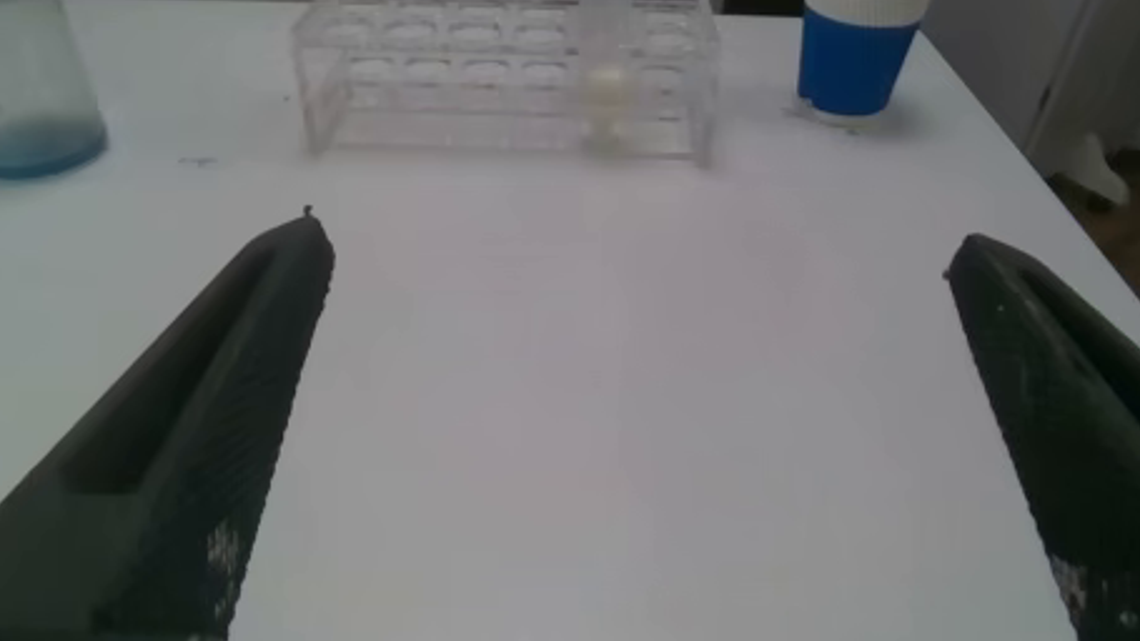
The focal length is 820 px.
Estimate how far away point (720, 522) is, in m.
0.295
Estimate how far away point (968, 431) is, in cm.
32.8
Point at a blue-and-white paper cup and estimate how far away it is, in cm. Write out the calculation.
Position in the image: (860, 21)
Edges: (803, 32), (911, 42)
Size in the image = sqrt((911 - 803)^2 + (42 - 32)^2) = 108 px
Actual size: about 6.4 cm
Depth = focal length * actual size / size in the image = 820 * 6.4 / 108 = 48.6 cm
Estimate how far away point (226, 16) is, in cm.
64.5
